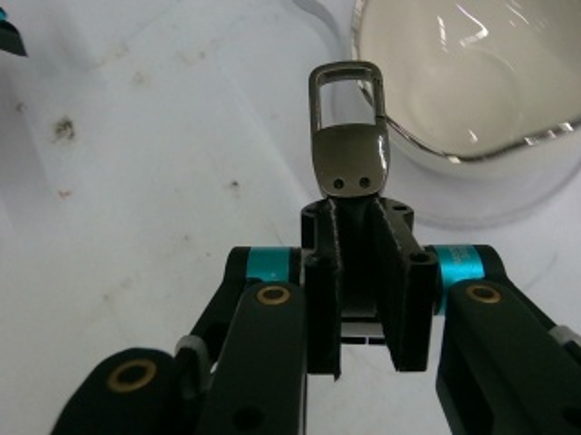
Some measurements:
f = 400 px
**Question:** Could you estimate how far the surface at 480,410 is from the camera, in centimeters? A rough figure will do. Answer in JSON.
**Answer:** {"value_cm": 6}

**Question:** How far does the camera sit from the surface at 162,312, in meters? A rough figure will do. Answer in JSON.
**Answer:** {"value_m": 0.26}

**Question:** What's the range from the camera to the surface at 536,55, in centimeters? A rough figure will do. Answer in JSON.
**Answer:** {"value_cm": 22}

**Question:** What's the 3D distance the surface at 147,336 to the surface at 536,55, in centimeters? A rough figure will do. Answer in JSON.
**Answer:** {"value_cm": 29}

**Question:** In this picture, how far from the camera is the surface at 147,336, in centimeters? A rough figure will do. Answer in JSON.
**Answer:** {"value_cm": 26}

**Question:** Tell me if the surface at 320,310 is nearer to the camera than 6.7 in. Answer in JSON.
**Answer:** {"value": true}

